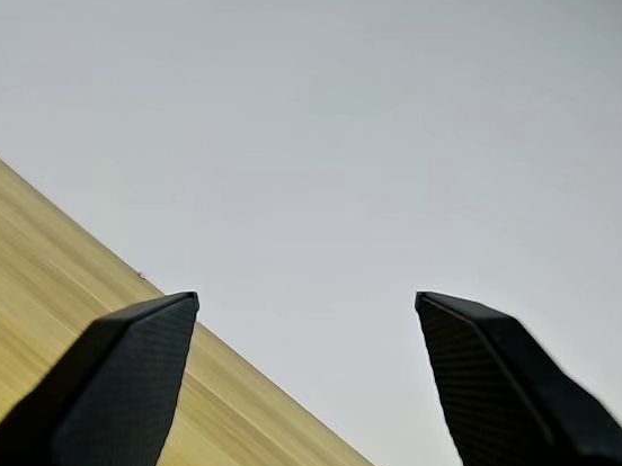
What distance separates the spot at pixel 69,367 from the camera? 58 mm
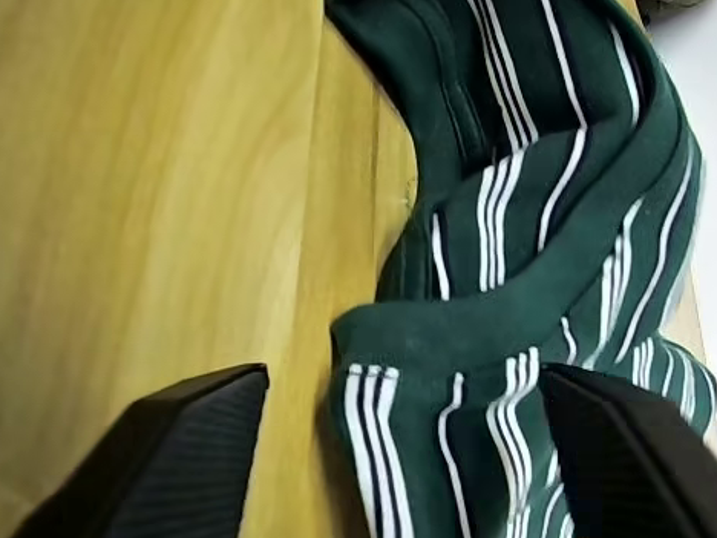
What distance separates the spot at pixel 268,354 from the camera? 109 mm
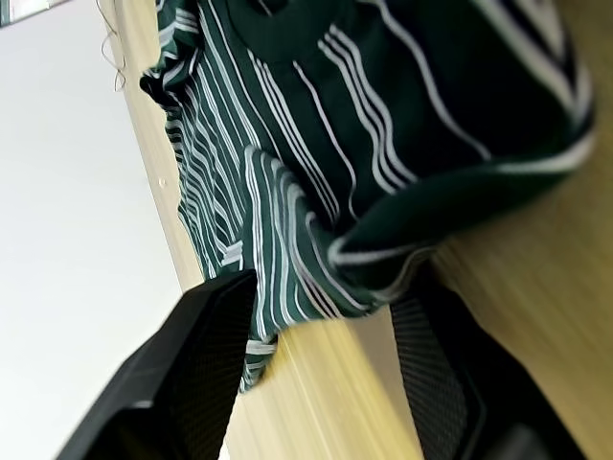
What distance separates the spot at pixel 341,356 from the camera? 138 mm
